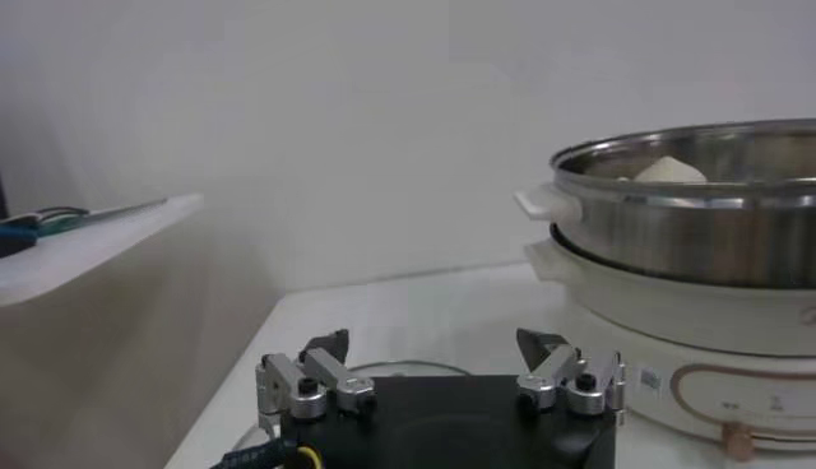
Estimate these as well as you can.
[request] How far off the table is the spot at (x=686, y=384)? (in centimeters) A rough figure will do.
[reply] 6
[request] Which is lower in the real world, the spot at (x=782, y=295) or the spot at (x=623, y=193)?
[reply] spot at (x=782, y=295)
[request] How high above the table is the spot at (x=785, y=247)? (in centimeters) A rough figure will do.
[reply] 18
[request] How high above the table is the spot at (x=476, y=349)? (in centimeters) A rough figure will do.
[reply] 0
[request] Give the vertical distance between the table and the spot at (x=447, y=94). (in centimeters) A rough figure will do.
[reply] 30
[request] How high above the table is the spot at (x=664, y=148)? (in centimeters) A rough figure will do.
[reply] 20
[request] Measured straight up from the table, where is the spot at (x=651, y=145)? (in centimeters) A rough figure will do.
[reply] 21
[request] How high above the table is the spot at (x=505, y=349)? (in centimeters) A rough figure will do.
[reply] 0
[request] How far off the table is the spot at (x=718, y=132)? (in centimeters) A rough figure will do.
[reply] 21
